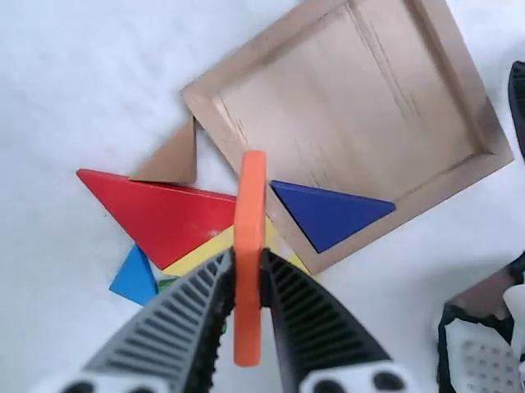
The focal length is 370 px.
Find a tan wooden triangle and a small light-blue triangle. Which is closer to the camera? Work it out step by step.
Tan wooden triangle: pixel (171, 155), depth: about 19.2 cm
Small light-blue triangle: pixel (134, 277), depth: about 21.4 cm
Depths: 19.2 < 21.4
Closer: tan wooden triangle
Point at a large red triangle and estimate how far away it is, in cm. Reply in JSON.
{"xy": [165, 209], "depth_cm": 19.9}
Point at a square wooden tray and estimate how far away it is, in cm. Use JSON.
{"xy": [353, 98], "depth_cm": 18.6}
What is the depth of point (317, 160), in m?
0.198
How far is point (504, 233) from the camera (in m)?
0.208
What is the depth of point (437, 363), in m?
0.242
